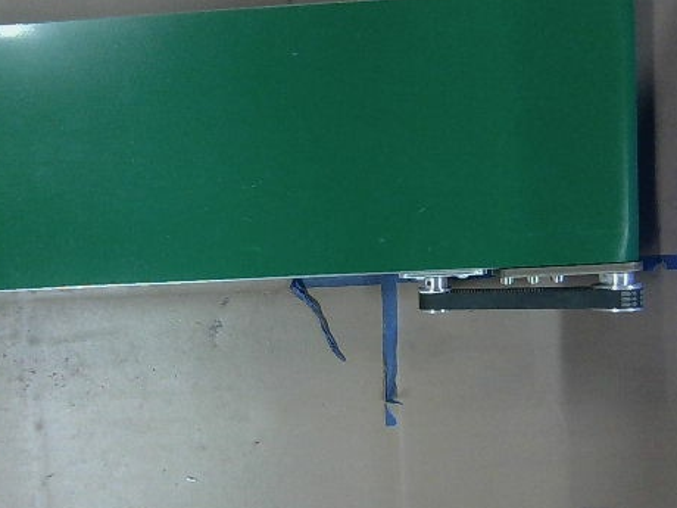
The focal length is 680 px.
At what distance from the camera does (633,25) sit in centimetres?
38.6

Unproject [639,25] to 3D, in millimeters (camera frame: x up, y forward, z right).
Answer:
(146, 452, 193)

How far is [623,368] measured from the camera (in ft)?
1.519

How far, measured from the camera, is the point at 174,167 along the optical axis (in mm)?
389

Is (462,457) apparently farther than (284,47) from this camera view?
Yes

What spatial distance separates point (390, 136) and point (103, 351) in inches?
9.66

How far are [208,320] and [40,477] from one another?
16.5 centimetres

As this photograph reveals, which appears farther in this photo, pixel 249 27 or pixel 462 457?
pixel 462 457

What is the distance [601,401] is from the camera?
46.4cm

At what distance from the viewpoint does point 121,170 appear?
38.9 centimetres

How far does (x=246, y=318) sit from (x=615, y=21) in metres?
0.285

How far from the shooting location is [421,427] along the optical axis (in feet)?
1.529

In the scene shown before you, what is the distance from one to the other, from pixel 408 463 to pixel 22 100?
33.4 cm

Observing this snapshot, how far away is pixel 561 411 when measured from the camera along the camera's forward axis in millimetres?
465

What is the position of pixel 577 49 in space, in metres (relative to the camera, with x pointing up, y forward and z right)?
(0.112, 0.385, 0.131)

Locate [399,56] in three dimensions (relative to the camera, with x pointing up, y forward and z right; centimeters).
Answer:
(10.9, 38.5, 3.4)

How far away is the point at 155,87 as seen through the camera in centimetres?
38.7

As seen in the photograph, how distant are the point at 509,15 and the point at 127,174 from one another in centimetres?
23.0

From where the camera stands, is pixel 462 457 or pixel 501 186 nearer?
pixel 501 186

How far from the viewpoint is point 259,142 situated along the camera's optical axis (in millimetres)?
388

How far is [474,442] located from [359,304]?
12.3 cm
